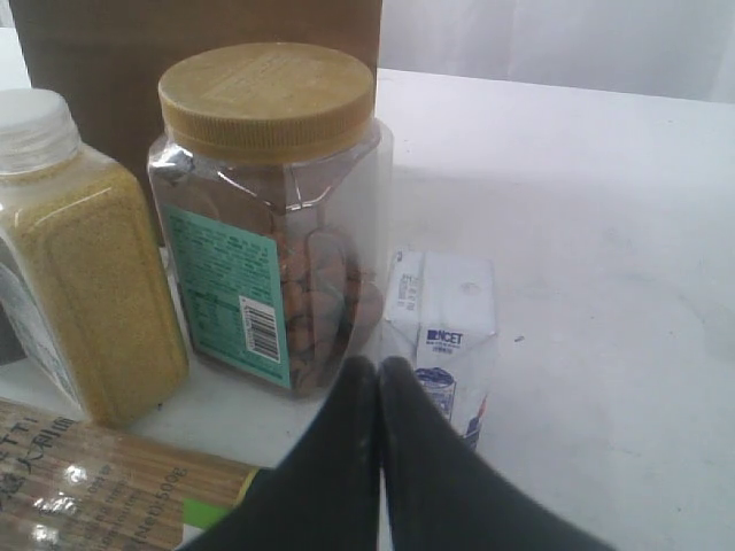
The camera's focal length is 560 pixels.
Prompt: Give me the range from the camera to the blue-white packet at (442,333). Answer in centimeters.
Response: 22.6

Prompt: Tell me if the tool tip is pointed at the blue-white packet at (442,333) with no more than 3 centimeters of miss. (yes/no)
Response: no

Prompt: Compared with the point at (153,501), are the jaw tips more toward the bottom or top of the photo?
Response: top

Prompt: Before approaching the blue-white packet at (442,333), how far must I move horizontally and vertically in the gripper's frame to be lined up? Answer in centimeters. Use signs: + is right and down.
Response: 3.0, 3.6

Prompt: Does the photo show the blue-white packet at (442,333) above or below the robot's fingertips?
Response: above

